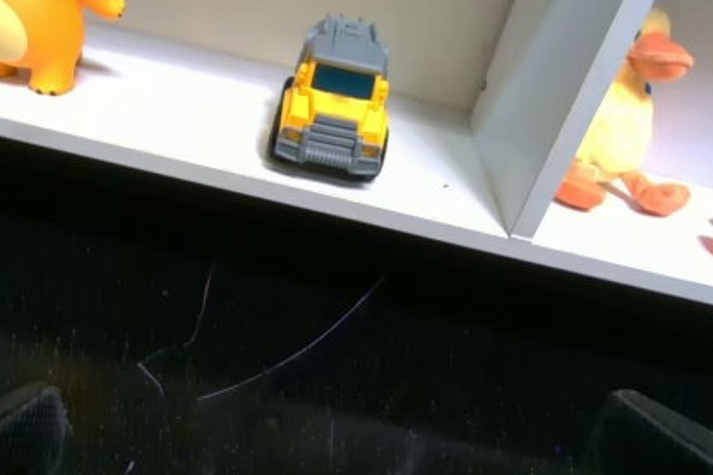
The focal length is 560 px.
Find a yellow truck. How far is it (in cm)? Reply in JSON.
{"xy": [329, 134], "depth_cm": 28.5}
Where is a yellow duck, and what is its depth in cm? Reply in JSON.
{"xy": [614, 144], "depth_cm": 34.5}
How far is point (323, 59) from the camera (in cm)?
28.8
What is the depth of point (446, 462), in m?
0.282
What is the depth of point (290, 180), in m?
0.302
